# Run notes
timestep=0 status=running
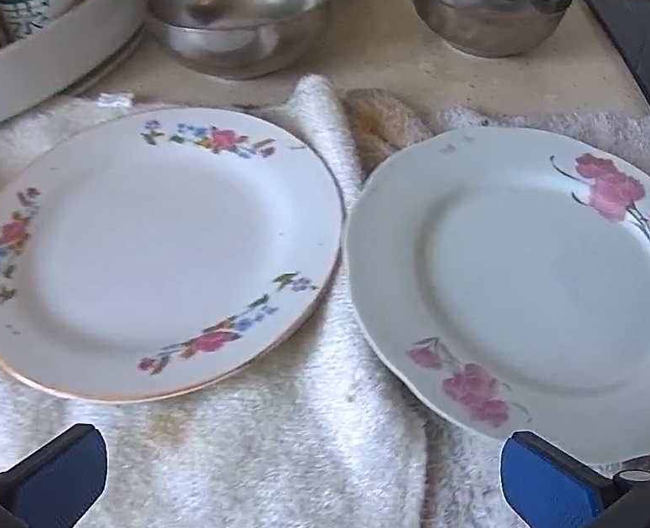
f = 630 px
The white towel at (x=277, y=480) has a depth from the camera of 20 cm.
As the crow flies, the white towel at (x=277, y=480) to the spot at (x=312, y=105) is 19 cm.
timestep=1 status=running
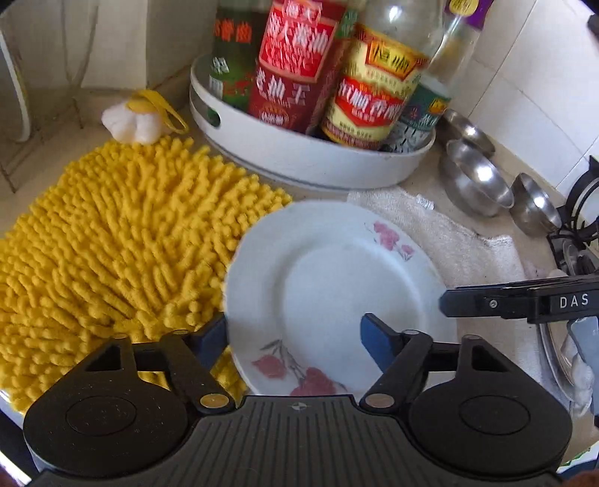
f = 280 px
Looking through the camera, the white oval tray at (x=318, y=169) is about 22 cm away.
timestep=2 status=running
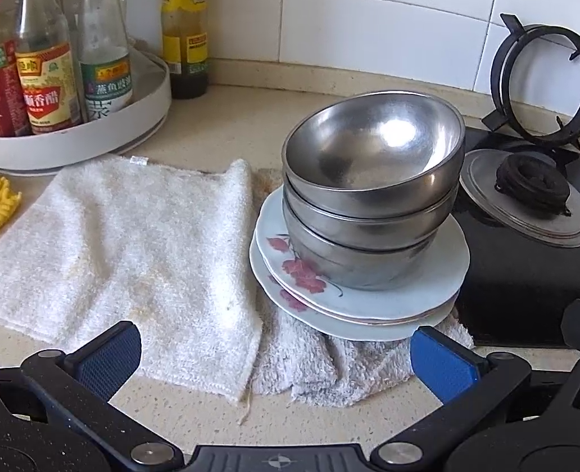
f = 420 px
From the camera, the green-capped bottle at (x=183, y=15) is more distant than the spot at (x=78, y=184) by 13 cm.
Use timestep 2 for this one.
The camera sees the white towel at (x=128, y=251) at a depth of 32 cm.
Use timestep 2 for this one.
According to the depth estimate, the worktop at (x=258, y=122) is 53 cm from the camera.
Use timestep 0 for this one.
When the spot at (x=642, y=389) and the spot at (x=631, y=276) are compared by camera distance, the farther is the spot at (x=631, y=276).
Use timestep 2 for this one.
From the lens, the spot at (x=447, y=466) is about 6 cm away.
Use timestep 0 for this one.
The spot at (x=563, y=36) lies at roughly 41 cm from the camera.
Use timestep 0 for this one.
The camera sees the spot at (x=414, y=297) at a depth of 24 cm.
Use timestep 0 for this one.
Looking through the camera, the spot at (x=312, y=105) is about 31 cm away.
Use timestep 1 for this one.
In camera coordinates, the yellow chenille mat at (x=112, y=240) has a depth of 17 cm.
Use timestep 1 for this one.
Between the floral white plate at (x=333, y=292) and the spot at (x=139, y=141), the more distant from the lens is the spot at (x=139, y=141).
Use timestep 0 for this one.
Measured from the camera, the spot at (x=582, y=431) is 20 cm away.
